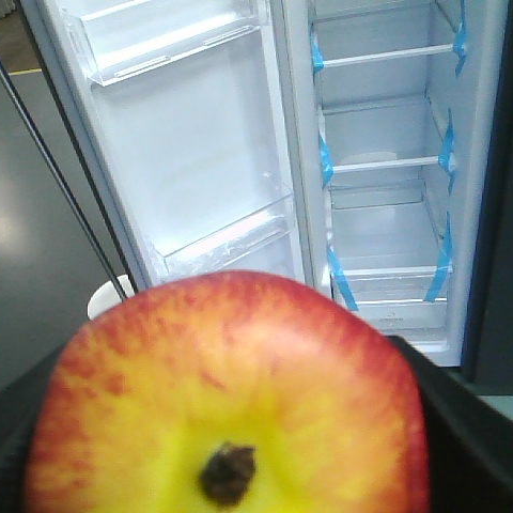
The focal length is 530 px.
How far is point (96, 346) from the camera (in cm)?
8.9
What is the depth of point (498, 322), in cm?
122.2
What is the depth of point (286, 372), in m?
0.084
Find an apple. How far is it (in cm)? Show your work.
Position in the image: (228, 390)
Endpoints: (47, 392), (417, 392)
Apparent size = 417 - 47 = 370 px
Real size ≈ 6.2 cm
Depth = focal length * real size / apparent size = 530 * 6.2 / 370 = 8.9 cm
